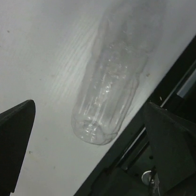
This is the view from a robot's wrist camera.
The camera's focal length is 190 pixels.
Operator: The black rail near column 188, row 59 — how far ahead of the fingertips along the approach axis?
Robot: 8.7 centimeters
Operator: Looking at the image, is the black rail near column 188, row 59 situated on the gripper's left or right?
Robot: right
